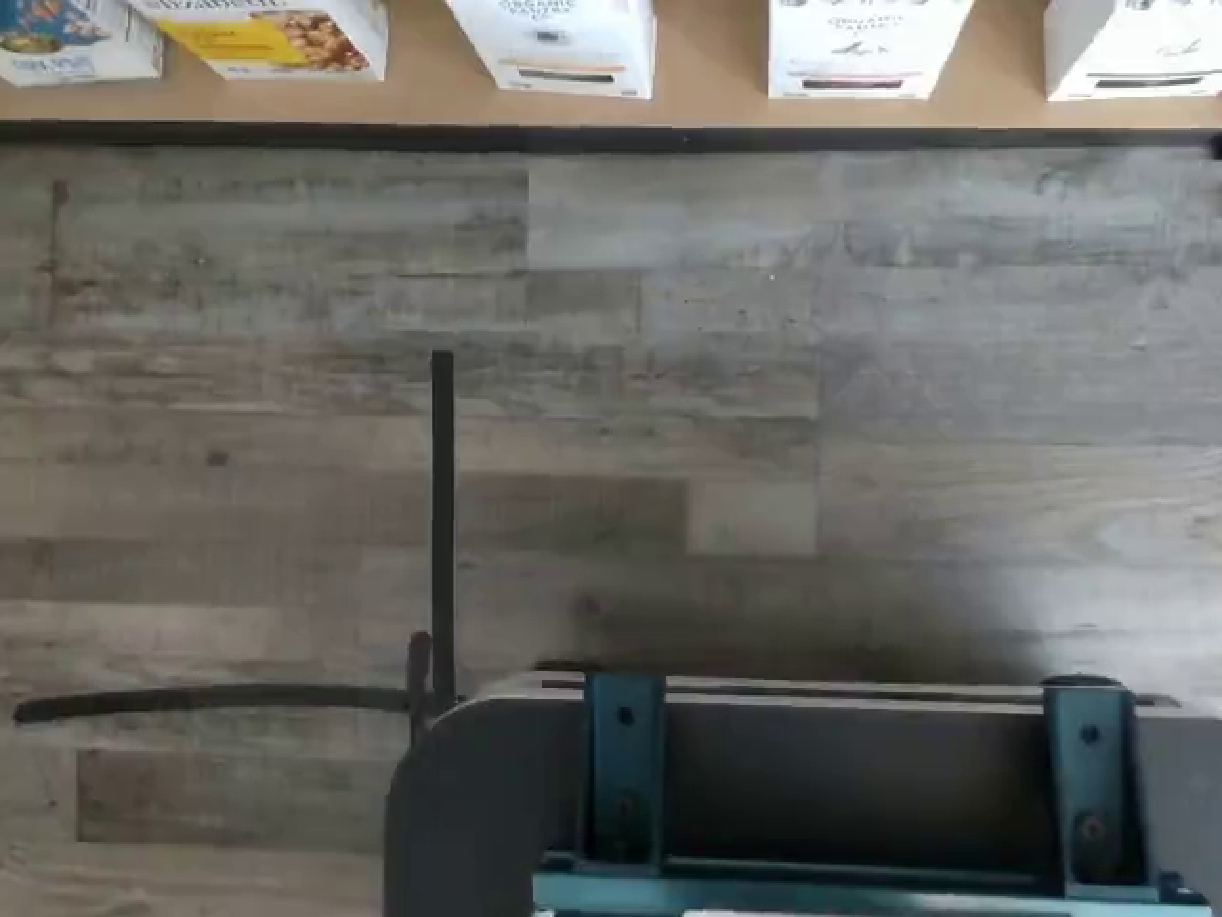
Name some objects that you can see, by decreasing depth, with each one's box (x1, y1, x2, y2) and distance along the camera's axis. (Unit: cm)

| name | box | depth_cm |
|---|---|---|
| yellow and white box | [449, 0, 655, 99] | 79.3 |
| white cardboard box | [768, 0, 972, 99] | 76.0 |

